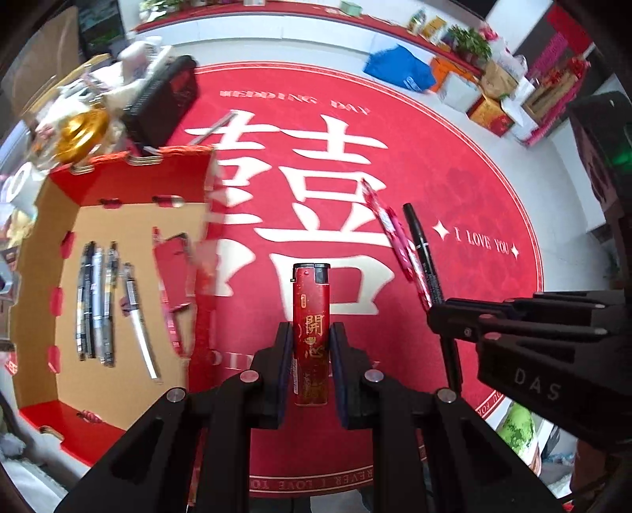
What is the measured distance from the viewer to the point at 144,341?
19.1 centimetres

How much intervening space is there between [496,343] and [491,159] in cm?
52.4

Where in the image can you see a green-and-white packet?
[518,430]

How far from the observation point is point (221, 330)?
218 millimetres

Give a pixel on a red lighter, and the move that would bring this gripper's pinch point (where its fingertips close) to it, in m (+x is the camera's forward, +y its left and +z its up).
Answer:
(310, 315), offset (-0.014, 0.000, 0.012)

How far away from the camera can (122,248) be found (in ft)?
0.706

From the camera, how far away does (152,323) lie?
0.665ft

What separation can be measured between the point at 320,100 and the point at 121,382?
0.473 m

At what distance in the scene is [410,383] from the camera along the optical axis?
232mm

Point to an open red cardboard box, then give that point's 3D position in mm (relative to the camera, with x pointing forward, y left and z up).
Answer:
[130,220], at (225, 211, 57)

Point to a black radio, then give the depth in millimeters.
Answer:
(162, 103), 208 millimeters

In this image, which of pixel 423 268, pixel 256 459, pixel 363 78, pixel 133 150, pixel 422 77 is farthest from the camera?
pixel 422 77

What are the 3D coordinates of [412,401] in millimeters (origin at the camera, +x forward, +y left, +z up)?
(68, -34, -45)

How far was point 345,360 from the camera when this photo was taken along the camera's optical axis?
3.47 inches

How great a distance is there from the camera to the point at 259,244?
0.807 feet

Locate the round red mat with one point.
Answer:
(454, 166)

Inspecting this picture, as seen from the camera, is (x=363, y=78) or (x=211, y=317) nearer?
(x=211, y=317)

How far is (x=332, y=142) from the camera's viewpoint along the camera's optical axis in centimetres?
29.9

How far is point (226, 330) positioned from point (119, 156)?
0.200m

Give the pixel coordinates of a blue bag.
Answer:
(399,68)

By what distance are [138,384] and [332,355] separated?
22.0cm

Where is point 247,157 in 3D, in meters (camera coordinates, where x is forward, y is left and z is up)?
(0.272, 0.077, 0.139)

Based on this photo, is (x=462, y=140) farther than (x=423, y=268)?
Yes
